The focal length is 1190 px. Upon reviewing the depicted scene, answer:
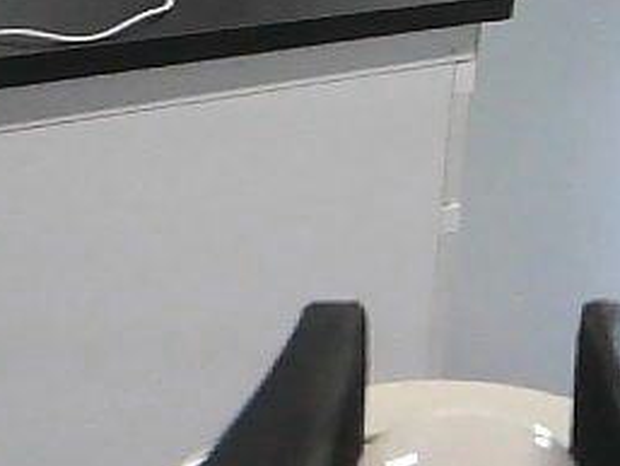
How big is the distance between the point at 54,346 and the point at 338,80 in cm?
32.1

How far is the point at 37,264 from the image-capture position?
0.993m

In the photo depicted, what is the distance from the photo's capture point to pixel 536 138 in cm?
251.1

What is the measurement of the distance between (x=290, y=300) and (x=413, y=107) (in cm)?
21.2

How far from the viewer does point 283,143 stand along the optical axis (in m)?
1.024

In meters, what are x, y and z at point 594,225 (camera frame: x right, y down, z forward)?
(0.533, -0.009, 2.201)

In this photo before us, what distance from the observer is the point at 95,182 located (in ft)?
3.193

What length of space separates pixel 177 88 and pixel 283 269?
22.1cm

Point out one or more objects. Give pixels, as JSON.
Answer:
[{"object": "white cable", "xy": [10, 32]}]

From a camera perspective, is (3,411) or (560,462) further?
(3,411)

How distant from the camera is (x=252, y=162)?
1.021 meters

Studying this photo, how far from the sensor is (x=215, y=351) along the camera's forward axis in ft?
3.650

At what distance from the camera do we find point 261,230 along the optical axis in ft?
3.488

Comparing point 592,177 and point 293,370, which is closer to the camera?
point 293,370

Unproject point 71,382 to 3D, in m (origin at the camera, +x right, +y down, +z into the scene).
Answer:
(-0.199, 0.124, 1.067)

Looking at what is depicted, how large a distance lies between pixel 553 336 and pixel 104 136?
1124 mm

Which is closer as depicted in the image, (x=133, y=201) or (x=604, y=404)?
(x=604, y=404)

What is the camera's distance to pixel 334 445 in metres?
0.093
